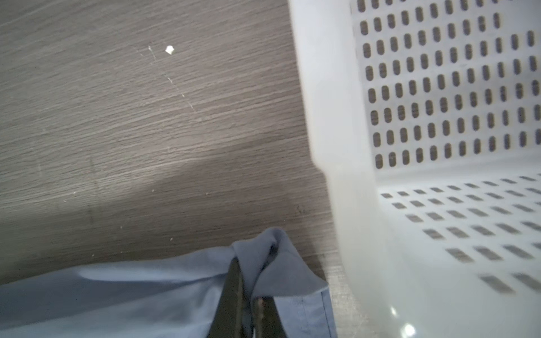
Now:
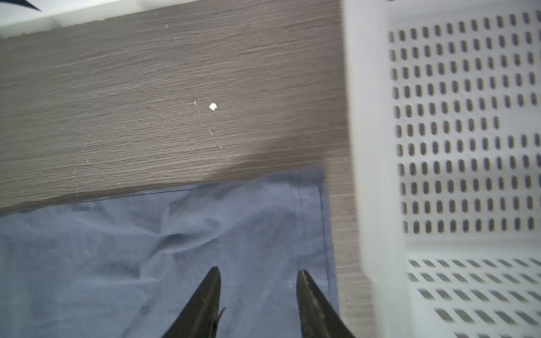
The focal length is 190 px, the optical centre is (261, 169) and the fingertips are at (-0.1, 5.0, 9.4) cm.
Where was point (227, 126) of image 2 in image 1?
[188, 70]
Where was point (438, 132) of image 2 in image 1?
[425, 43]
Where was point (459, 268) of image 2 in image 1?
[455, 192]
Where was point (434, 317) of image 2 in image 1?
[421, 236]
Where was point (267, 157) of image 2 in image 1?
[235, 99]
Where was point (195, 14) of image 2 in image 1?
out of view
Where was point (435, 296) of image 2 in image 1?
[425, 218]
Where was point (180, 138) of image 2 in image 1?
[138, 91]
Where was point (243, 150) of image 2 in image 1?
[207, 95]
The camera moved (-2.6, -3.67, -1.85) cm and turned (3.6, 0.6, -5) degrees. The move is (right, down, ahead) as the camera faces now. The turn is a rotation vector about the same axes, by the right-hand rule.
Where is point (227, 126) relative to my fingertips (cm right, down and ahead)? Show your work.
Same point in image 1: (188, 70)
Lens distortion: small
Corrected for the turn = (188, 70) rotated by (-3.6, -0.6, 5) degrees = (196, 79)
Parallax in y = 79 - 126 = -47 px
Pixels from centre = 79 - 169 = -90 px
Depth = (focal length * move down - pixels from centre * move ahead) / parallax = (190 * (-3.67) - (-90) * (-1.85)) / (-47) = (-697.3 - 166.5) / (-47) = -863.8 / (-47) = 18.4 cm
Right of the camera: about -3.3 cm
Down from the camera: about -4.0 cm
From the fingertips = (right, down, depth) - fingertips = (-3.3, -4.0, 18.4) - (-0.1, 5.0, 9.4) = (-3.2, -9.0, 9.0) cm
Between the fingers? no
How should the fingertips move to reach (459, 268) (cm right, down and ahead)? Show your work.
Same point in image 1: (455, 192)
Lens distortion: small, but non-square pixels can throw off triangulation
Depth by eye: about 14.1 cm
Right of the camera: about 14.8 cm
Down from the camera: about 6.9 cm
From the fingertips = (right, down, depth) - fingertips = (14.8, 6.9, 14.1) - (-0.1, 5.0, 9.4) = (14.9, 1.9, 4.7) cm
Between the fingers? no
